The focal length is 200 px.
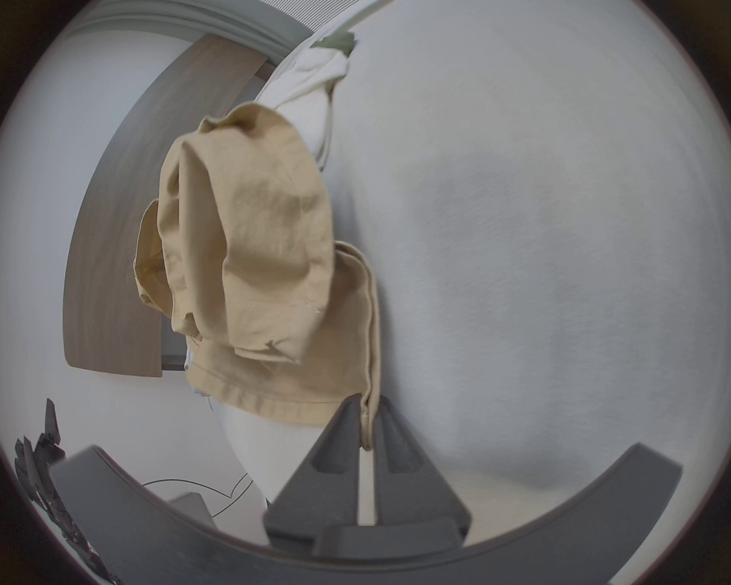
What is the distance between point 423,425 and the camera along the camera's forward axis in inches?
2.72

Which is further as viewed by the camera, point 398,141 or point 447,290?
point 398,141

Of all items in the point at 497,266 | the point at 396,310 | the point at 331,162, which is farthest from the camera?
the point at 331,162

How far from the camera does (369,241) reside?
0.092 meters

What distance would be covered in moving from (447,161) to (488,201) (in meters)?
0.027

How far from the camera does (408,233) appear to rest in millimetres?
80

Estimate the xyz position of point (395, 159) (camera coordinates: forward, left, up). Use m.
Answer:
(0.090, -0.016, 0.069)

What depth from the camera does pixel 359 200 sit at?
0.330ft

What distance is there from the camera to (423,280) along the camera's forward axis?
0.245 ft

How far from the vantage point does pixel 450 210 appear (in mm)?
69

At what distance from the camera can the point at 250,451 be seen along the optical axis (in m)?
0.169

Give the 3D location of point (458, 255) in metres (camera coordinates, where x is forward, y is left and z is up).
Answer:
(0.067, -0.034, 0.014)

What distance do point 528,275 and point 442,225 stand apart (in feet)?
0.119

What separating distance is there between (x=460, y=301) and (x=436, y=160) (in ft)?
0.206

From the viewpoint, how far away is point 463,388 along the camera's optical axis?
0.197ft

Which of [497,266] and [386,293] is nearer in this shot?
[497,266]

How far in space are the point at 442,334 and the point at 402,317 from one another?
18mm

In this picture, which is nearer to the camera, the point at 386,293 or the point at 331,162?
the point at 386,293

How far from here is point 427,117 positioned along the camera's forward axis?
8.0 cm

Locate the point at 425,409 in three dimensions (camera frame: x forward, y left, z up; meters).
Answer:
(0.069, -0.024, -0.046)

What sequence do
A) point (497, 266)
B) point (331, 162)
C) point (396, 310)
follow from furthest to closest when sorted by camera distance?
point (331, 162), point (396, 310), point (497, 266)

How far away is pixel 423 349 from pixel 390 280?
3.1 cm

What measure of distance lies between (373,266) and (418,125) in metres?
0.081
